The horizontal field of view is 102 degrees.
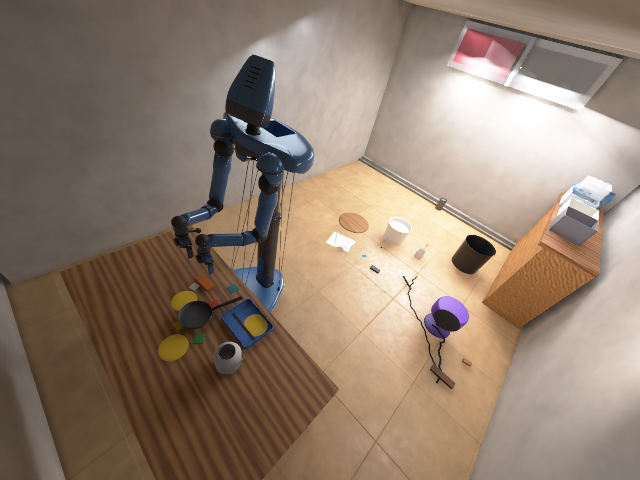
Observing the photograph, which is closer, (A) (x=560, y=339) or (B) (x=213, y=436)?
(B) (x=213, y=436)

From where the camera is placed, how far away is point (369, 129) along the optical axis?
190.86 inches

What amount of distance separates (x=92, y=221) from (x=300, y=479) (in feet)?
8.840

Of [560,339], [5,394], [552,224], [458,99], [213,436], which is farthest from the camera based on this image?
[458,99]

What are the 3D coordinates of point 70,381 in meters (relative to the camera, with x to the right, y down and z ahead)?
(-1.754, 0.995, 1.831)

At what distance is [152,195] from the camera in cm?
263.7

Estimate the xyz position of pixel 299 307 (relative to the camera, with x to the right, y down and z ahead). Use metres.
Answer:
(-0.204, 0.672, 2.592)

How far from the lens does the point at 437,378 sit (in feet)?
7.683

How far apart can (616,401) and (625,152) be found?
10.075 feet

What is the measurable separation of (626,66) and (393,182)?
2.885 m

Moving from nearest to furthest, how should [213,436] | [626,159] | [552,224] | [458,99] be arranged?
[213,436] < [552,224] < [626,159] < [458,99]

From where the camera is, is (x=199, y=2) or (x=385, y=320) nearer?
(x=199, y=2)

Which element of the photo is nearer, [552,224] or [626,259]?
[626,259]

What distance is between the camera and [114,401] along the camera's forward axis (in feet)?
5.900

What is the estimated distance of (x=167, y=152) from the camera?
2.493 m

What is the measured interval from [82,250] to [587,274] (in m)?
4.622

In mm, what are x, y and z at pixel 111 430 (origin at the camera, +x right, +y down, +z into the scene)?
(-1353, 1236, 1690)

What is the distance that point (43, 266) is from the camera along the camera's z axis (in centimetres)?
231.0

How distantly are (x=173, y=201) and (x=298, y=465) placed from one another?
8.713 feet

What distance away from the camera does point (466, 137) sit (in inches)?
153.86

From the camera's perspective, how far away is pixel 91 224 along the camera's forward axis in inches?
94.03

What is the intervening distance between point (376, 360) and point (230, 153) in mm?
2075

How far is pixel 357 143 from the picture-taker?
483.7 cm
